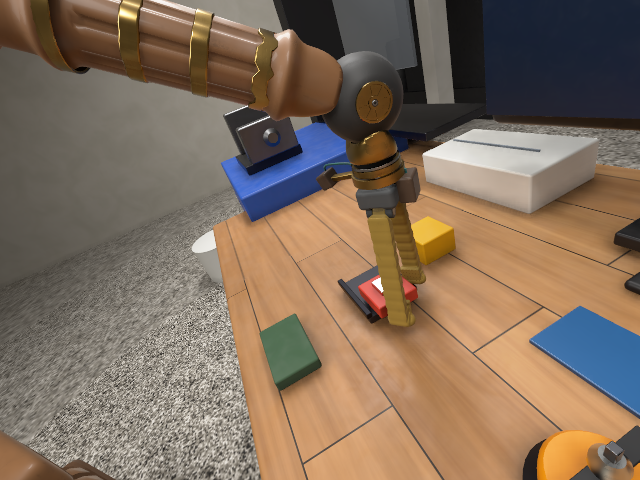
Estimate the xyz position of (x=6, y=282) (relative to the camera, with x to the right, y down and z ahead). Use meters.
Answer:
(-4.135, 0.561, 3.998)

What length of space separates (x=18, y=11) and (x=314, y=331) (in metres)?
0.537

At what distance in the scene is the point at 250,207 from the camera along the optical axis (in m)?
1.100

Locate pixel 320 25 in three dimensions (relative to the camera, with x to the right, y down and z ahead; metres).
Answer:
(0.003, -1.163, 1.643)

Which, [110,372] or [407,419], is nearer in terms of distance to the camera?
[407,419]

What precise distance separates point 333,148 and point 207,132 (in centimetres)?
355.8

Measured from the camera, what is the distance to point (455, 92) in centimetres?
371.9

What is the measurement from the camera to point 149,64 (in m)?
0.272

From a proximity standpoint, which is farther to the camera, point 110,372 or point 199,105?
point 199,105

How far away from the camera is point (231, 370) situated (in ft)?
5.157

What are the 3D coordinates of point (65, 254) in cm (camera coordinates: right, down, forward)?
(-346.5, 19.7, 412.7)

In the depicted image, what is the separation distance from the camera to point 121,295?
269.7 cm

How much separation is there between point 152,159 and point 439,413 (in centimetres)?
460.1

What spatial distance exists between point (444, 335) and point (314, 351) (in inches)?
8.33

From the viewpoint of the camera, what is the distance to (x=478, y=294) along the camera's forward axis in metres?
0.527

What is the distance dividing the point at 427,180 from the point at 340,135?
2.162ft

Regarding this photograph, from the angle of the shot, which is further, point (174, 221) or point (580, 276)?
point (174, 221)

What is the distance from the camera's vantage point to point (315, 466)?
0.385 m

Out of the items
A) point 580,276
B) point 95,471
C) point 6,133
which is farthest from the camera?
point 6,133

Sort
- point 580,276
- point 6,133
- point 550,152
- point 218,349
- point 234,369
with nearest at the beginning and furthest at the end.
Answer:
point 580,276 → point 550,152 → point 234,369 → point 218,349 → point 6,133

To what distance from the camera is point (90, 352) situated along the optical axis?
2.111 m

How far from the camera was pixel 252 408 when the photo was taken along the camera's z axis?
0.483m

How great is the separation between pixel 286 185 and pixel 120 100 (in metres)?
3.807
